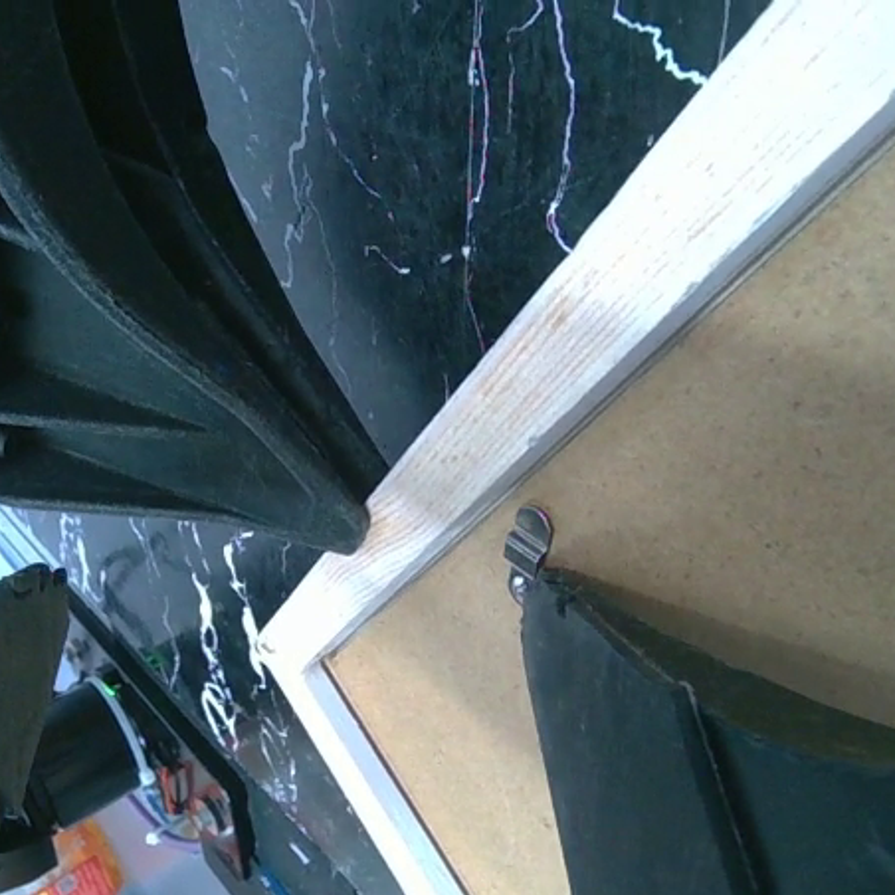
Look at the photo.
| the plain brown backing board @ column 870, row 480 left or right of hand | Right |
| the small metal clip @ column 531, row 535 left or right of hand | Right |
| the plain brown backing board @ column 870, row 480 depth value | 10 centimetres |
